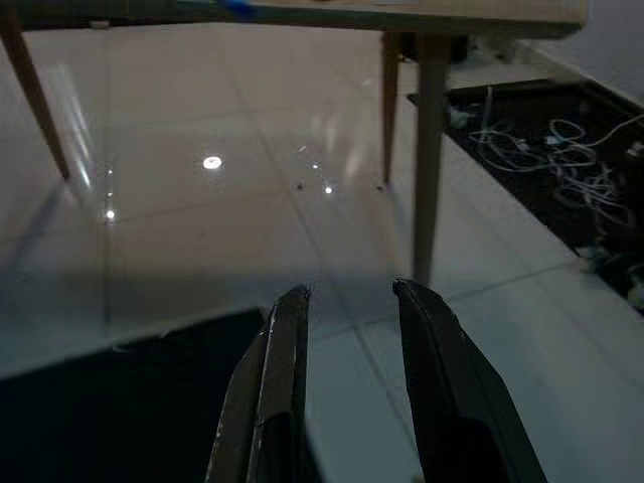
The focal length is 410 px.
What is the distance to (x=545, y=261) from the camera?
1158 mm

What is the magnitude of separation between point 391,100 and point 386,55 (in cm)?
12.3

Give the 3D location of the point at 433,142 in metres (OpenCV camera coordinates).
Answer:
(0.181, -0.155, 0.666)

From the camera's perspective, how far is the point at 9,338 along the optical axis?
2.904 ft

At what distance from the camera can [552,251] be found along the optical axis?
1188 millimetres

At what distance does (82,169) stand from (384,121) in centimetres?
96.3

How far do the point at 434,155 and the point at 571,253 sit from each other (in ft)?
2.499

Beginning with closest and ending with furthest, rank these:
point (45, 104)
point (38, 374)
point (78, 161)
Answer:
1. point (38, 374)
2. point (45, 104)
3. point (78, 161)

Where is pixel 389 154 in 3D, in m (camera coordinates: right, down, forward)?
(0.210, -0.256, 1.267)

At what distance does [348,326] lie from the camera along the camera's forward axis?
0.970m

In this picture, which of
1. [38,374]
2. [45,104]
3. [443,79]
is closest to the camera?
[443,79]

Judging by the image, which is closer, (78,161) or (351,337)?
(351,337)

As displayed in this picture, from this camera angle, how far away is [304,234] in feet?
3.832

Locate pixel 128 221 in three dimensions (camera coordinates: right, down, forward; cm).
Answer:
(-55.1, -4.3, 115.5)

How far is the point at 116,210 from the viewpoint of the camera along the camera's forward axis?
1.180 metres

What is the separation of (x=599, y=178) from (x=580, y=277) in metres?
0.535

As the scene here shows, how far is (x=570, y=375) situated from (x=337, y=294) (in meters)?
0.556

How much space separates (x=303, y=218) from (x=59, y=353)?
0.683 meters

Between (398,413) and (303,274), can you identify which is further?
(303,274)

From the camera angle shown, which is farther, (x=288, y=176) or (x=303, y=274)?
(x=288, y=176)

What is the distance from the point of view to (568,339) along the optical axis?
0.975m

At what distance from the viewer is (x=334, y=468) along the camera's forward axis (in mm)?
762

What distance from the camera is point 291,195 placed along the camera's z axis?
4.212 feet
